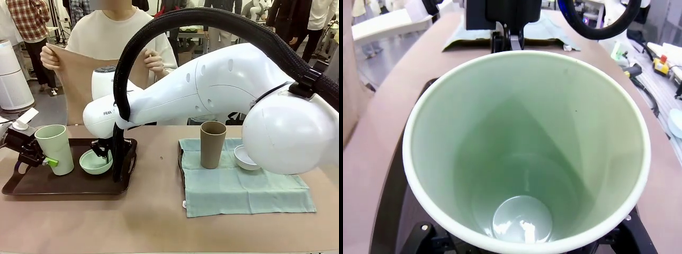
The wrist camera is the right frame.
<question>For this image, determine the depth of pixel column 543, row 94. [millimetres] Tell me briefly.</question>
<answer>129 mm or so.</answer>
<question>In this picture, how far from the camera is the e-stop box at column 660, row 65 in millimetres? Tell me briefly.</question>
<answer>Estimated at 717 mm.</answer>
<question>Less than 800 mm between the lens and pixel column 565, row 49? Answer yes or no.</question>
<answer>Yes</answer>
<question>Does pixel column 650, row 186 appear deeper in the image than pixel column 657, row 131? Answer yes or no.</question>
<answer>No</answer>
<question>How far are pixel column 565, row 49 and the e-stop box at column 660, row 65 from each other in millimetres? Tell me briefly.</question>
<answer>It's about 652 mm.</answer>
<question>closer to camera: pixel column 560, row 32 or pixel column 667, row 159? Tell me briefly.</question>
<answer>Pixel column 667, row 159 is closer to the camera.</answer>
